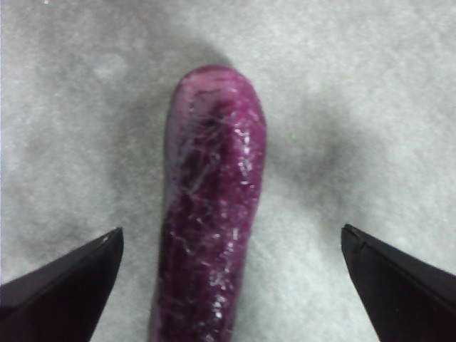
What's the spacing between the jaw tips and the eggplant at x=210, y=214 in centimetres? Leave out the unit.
1.8
